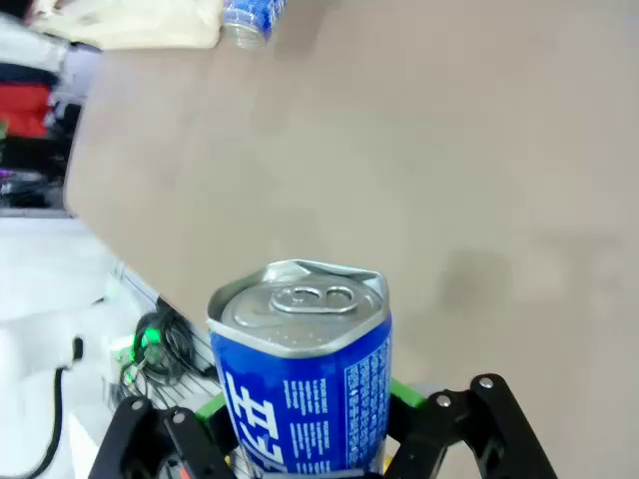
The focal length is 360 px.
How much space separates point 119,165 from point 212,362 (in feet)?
1.252

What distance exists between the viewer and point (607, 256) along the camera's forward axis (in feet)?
0.728

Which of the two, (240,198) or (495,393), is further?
(240,198)

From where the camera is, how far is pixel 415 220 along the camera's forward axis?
0.301 meters

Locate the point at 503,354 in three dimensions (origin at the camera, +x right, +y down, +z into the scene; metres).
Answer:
(0.156, 0.091, 0.266)

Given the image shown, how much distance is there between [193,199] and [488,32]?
1.246 feet

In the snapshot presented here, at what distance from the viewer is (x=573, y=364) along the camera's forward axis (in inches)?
9.25

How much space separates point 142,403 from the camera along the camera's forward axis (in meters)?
0.104

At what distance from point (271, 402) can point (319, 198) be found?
27.3 cm

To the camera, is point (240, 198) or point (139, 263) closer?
point (240, 198)

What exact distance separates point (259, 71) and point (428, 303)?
1.020ft

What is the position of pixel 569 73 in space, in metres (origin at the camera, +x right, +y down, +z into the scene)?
(0.214, -0.147, 0.226)

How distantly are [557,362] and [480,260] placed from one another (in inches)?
4.45

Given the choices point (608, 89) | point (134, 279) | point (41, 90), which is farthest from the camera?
point (41, 90)

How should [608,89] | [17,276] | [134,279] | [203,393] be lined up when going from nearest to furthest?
[608,89]
[203,393]
[134,279]
[17,276]

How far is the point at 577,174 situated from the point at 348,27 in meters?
0.261

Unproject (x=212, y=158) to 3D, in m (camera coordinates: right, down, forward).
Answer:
(-0.129, -0.107, 0.413)

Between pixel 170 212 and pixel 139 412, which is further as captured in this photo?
pixel 170 212

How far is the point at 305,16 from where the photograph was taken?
1.138ft

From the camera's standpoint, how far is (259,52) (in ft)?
1.238

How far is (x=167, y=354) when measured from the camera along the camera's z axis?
0.643m

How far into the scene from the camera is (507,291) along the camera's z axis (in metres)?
0.264

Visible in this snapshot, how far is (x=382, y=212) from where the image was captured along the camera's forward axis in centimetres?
31.5
